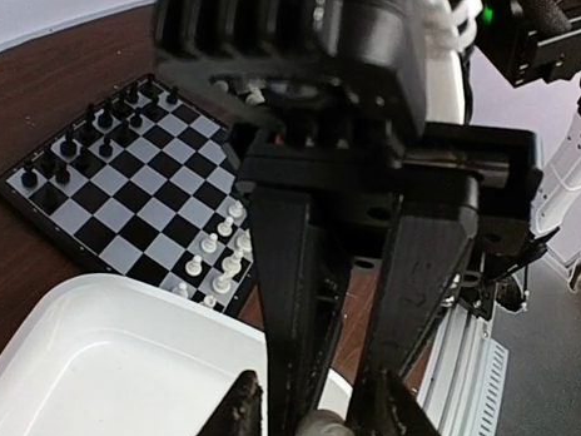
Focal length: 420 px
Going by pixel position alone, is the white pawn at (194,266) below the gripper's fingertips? No
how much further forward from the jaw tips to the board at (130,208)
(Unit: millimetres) 286 millimetres
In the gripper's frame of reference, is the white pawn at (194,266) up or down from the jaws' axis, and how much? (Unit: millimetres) Down by 157 millimetres
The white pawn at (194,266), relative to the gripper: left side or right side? Left
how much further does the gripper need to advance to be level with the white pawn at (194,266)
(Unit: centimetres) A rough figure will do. 25 centimetres
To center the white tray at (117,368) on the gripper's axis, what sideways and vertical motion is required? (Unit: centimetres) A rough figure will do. Left by 17 centimetres, then down by 19 centimetres
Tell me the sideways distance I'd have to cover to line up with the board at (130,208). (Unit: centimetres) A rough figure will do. Left by 19 centimetres
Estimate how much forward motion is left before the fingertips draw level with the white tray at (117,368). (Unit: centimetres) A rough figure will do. 14 centimetres
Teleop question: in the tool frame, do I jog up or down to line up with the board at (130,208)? Down
